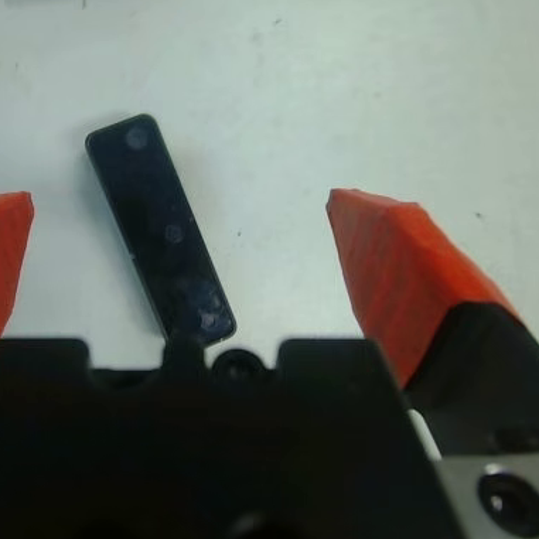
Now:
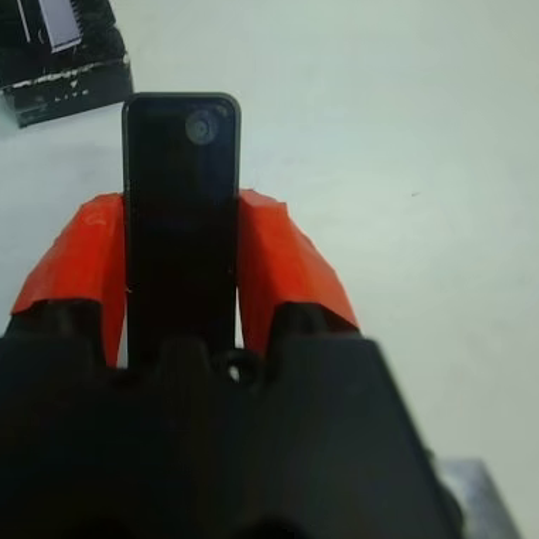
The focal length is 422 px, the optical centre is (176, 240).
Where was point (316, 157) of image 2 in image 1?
out of view
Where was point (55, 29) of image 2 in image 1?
out of view
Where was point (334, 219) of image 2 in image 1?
out of view
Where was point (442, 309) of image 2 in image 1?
out of view
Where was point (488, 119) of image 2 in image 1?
out of view
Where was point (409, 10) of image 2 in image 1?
out of view
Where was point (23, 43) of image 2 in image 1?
out of view
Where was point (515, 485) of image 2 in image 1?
out of view
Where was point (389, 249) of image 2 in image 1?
out of view
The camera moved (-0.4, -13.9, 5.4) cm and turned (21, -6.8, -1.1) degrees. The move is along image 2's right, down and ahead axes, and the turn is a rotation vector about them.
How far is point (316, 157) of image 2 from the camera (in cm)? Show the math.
Same point in image 1: out of view, so can't triangulate
Estimated depth ≈ 18.2 cm
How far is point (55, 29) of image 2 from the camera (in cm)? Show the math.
Same point in image 1: out of view, so can't triangulate
Estimated depth ≈ 17.2 cm
